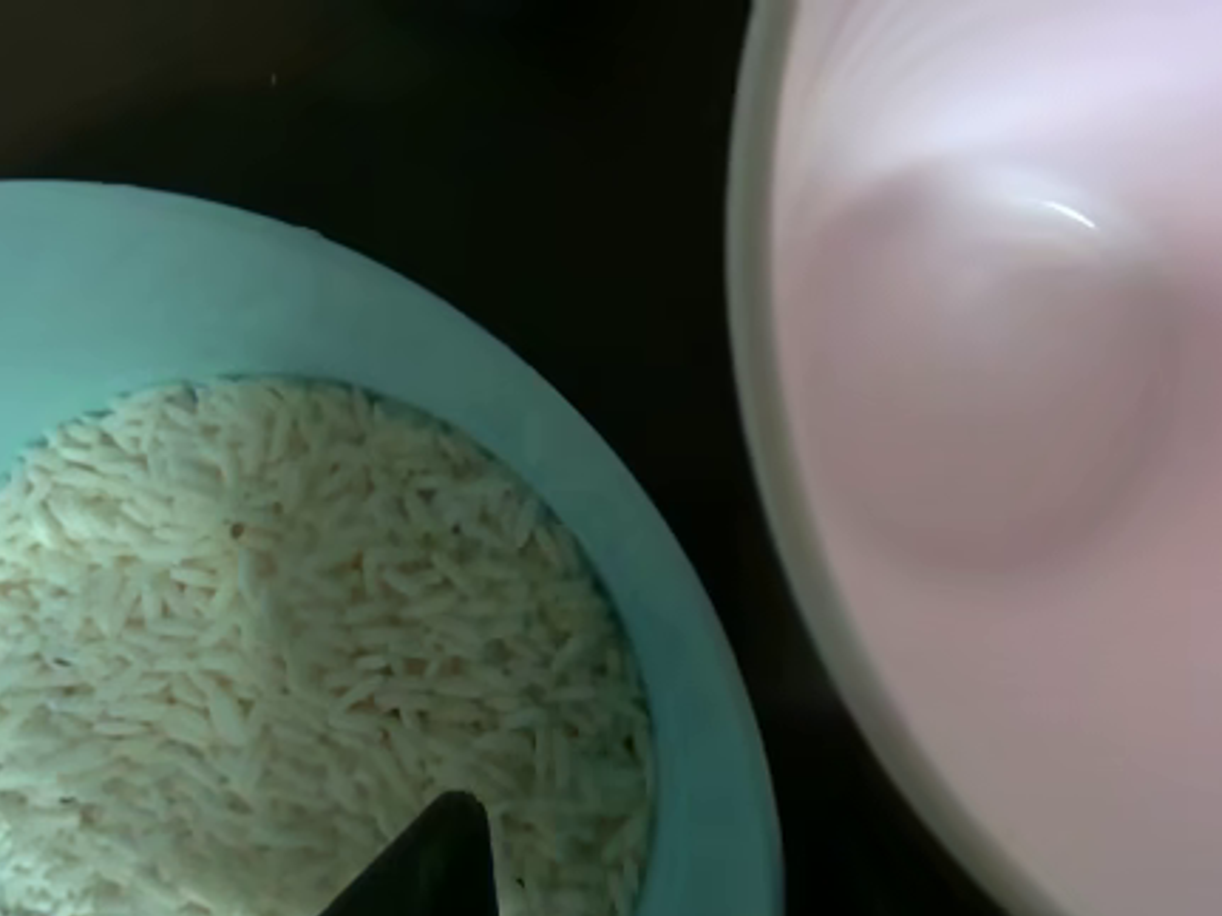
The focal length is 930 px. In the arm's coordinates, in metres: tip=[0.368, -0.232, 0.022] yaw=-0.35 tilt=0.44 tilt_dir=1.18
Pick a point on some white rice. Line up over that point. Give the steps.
White rice: at (250, 625)
Where the gripper would land: (642, 788)
Error right in the image ≈ -0.050 m
Error up in the image ≈ 0.019 m
Image right, in the arm's axes = (cos(yaw), sin(yaw)) = (cos(-0.35), sin(-0.35)) = (0.939, -0.343)
Image up, in the arm's axes = (-sin(yaw), cos(yaw)) = (0.343, 0.939)
Move = error right · image right + error up · image up = -0.050 · (0.939, -0.343) + 0.019 · (0.343, 0.939) = (-0.040, 0.035) m
Target = tip + move = (0.368, -0.232) + (-0.040, 0.035) = (0.328, -0.197) m
Distance to move = √((-0.040)² + 0.035²) = 0.053 m
Lined up before moving (within 0.02 m)? 0.053 ≥ 0.02, so no
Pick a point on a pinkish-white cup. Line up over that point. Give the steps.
Pinkish-white cup: at (1101, 426)
Where the gripper would land: (642, 788)
Error right in the image ≈ 0.059 m
Error up in the image ≈ 0.045 m
Image right, in the arm's axes = (cos(yaw), sin(yaw)) = (cos(-0.35), sin(-0.35)) = (0.939, -0.343)
Image up, in the arm's axes = (-sin(yaw), cos(yaw)) = (0.343, 0.939)
Move = error right · image right + error up · image up = 0.059 · (0.939, -0.343) + 0.045 · (0.343, 0.939) = (0.071, 0.022) m
Target = tip + move = (0.368, -0.232) + (0.071, 0.022) = (0.439, -0.210) m
Distance to move = √(0.071² + 0.022²) = 0.074 m
Lined up before moving (within 0.02 m)? 0.074 ≥ 0.02, so no
